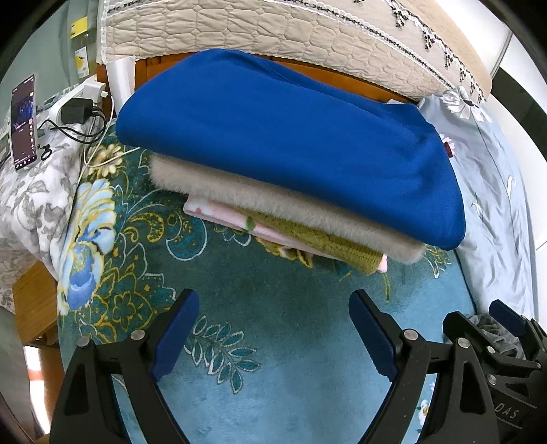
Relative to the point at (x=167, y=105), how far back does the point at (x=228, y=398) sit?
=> Roughly 27 millimeters.
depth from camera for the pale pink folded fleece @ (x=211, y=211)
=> Roughly 244 millimeters.
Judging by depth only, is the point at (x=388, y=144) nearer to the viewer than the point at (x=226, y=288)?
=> Yes.
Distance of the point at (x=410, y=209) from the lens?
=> Roughly 155 millimeters.
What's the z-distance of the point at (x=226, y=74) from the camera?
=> Roughly 177 millimeters.
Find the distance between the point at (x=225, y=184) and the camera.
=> Roughly 177 millimeters.
